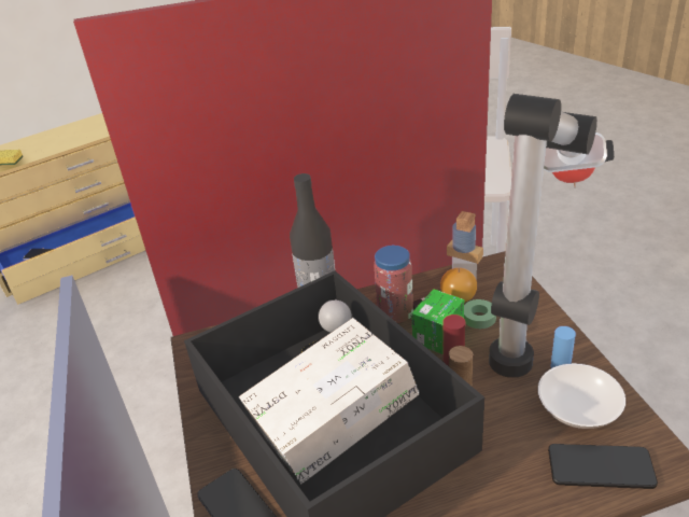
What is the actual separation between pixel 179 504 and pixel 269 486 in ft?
3.129

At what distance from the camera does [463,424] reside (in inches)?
38.35

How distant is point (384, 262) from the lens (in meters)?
1.223

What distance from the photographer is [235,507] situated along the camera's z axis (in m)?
0.993

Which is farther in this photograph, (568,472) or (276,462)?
(568,472)

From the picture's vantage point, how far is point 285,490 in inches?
36.08

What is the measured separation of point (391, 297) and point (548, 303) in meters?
0.315

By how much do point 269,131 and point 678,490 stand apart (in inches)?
36.23

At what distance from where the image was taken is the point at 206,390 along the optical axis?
3.742ft

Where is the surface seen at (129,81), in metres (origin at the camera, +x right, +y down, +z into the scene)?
(-0.373, -0.308, 1.187)

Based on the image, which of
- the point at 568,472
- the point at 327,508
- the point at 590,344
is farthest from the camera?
the point at 590,344

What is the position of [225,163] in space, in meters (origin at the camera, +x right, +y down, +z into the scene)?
(-0.231, -0.185, 1.322)

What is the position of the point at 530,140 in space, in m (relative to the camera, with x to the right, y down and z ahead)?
(0.256, -0.163, 0.927)

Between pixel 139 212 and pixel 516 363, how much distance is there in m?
0.762

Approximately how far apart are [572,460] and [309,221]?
0.582 metres

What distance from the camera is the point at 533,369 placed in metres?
1.170

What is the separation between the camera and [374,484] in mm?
911

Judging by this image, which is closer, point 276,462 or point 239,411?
point 276,462

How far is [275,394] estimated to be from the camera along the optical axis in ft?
3.286

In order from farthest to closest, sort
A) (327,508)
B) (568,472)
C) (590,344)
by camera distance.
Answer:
1. (590,344)
2. (568,472)
3. (327,508)

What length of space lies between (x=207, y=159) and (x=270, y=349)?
384 mm

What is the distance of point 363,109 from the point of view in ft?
4.405
